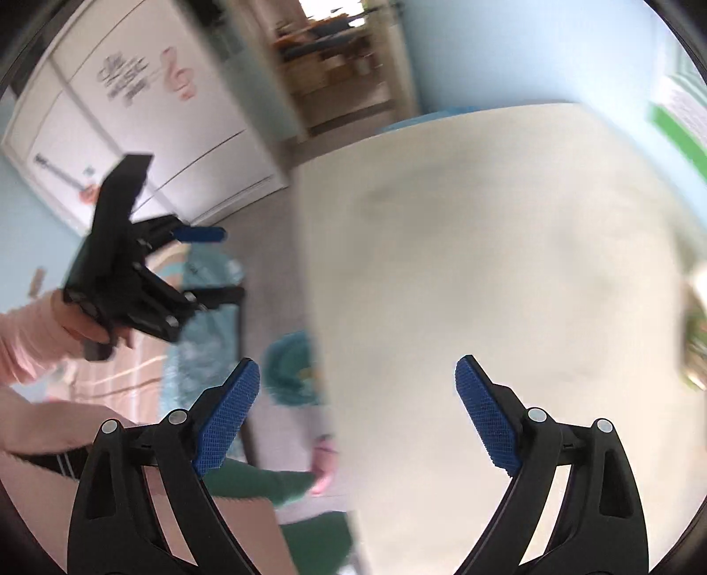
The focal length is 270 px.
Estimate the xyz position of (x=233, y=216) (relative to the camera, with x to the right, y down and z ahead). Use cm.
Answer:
(-86.3, -53.3, 169.9)

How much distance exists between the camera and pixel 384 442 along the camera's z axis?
21.4 centimetres

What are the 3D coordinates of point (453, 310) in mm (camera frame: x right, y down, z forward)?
(95, 18, 252)

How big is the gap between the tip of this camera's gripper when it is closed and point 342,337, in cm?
14.6

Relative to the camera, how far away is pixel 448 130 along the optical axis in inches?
14.93

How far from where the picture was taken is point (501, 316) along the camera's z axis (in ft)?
0.767

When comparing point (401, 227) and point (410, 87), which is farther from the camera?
point (410, 87)

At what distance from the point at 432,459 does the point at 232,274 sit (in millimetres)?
1187

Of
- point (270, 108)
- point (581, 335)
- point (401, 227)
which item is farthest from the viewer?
point (270, 108)

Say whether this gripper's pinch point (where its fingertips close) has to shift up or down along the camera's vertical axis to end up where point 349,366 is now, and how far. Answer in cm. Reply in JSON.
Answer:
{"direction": "down", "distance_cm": 3.5}

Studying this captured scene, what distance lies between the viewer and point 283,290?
1.224 m

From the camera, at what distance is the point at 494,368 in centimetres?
21.5

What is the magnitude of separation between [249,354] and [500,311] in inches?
43.23

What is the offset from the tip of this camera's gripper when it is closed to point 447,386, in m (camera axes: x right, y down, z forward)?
(0.080, 0.048, 0.092)

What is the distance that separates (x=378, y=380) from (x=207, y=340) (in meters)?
0.904

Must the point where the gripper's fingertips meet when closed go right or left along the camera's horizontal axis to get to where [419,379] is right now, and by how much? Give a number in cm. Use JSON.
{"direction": "right", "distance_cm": 5.6}

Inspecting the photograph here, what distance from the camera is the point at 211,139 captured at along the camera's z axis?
1.163m

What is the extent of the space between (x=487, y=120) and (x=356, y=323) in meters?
0.422

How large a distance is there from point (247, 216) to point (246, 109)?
70.7 cm

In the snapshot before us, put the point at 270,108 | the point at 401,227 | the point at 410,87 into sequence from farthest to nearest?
the point at 270,108 → the point at 410,87 → the point at 401,227

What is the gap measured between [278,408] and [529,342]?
1016 millimetres

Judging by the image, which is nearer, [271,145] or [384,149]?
[384,149]

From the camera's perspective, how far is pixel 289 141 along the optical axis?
1.739m

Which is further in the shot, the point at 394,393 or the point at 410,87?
the point at 410,87

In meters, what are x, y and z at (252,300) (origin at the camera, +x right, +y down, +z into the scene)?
(-0.513, 0.042, 1.260)

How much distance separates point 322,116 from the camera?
1.837 m

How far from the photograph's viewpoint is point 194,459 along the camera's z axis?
0.057 m
